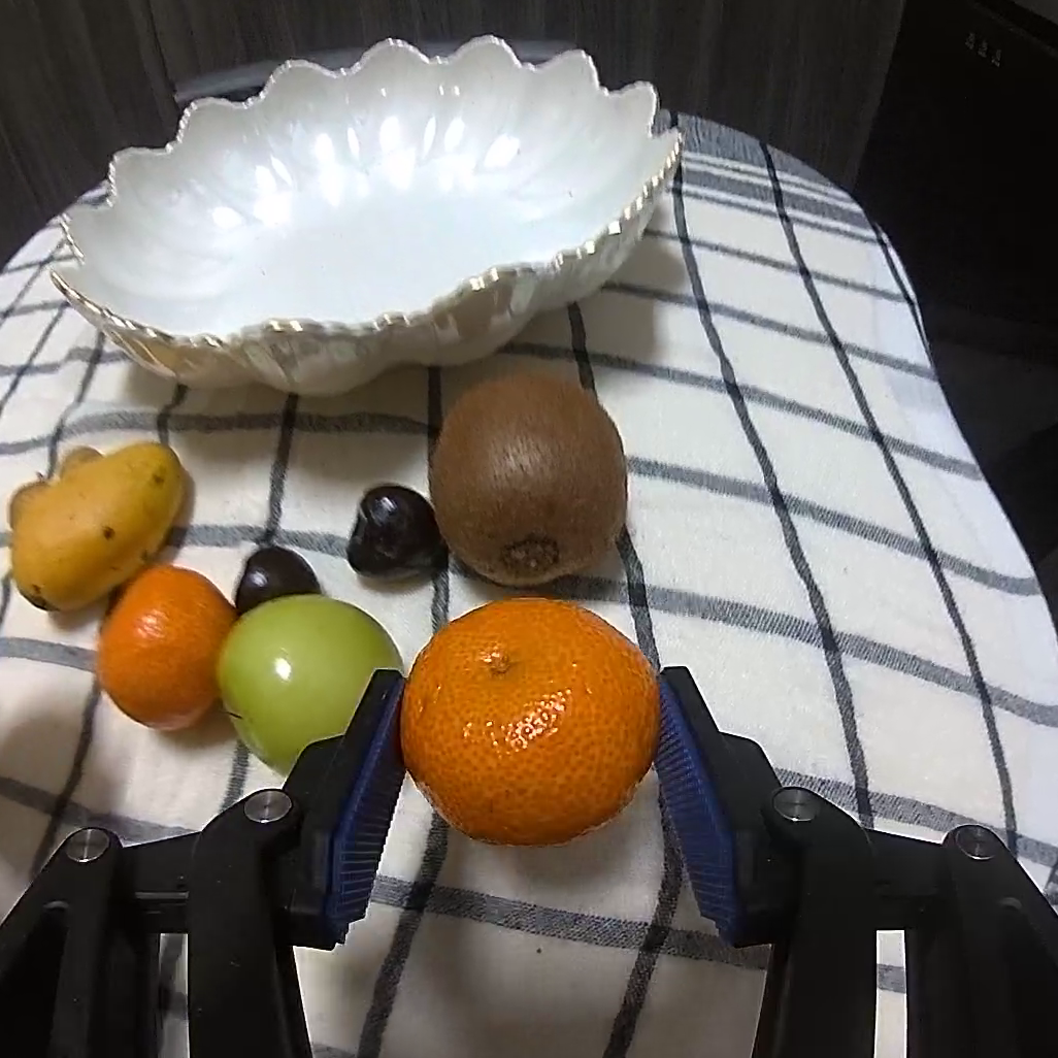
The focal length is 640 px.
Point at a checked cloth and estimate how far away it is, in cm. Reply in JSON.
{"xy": [820, 550], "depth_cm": 19.9}
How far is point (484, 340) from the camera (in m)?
0.199
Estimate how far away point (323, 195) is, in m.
0.315
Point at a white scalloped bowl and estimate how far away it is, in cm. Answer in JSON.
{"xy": [327, 229], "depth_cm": 29.4}
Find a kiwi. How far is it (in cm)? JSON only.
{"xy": [528, 475], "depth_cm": 16.2}
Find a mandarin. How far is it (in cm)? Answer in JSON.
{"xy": [528, 713], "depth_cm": 9.4}
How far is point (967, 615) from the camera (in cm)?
18.4
